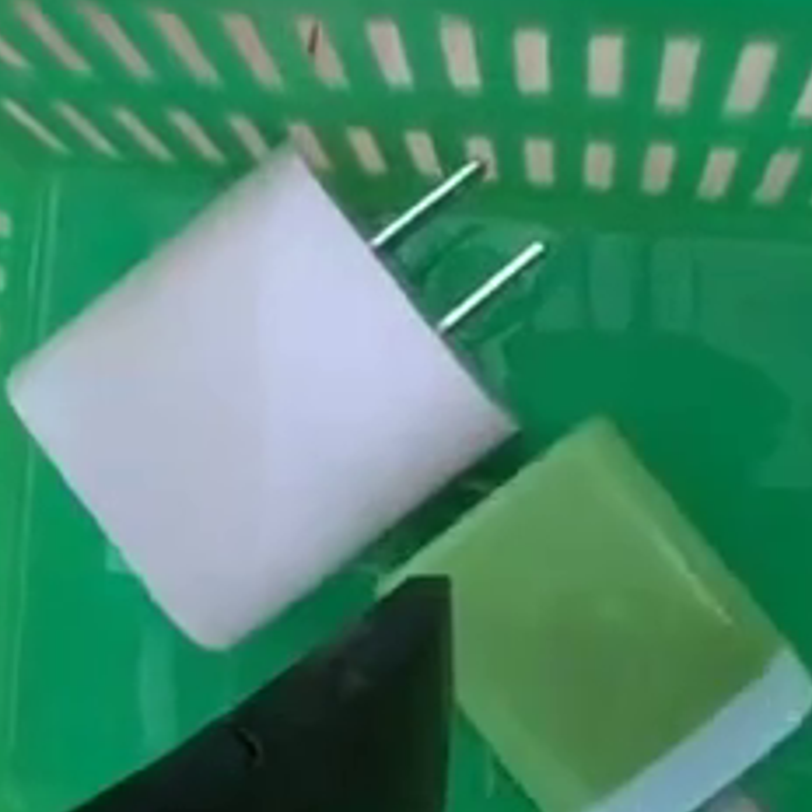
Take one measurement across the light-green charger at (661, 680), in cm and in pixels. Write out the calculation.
Physical span ≈ 2.9 cm
Edge pixels: (526, 787), (755, 607)
Span in pixels = sqrt((755 - 526)^2 + (787 - 607)^2) = 291 px
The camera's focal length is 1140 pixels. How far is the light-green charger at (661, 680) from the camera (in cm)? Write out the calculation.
Distance from the camera = focal length * physical span / span in pixels = 1140 * 2.9 / 291 = 11.4 cm
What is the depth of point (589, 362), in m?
0.15
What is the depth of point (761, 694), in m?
0.11
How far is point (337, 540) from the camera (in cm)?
12.0
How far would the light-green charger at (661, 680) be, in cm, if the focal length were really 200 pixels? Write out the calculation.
Distance from the camera = focal length * physical span / span in pixels = 200 * 2.9 / 291 = 2.0 cm
